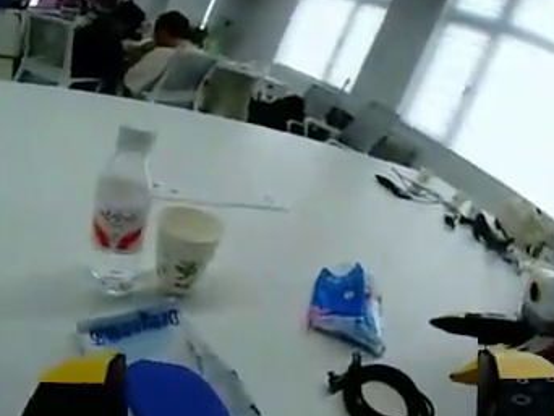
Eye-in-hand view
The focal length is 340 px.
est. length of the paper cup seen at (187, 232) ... 9.9 cm
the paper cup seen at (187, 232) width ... 5.7 cm
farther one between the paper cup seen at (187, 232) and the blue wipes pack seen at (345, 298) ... The blue wipes pack
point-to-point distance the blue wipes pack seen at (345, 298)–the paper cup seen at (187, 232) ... 23.8 cm
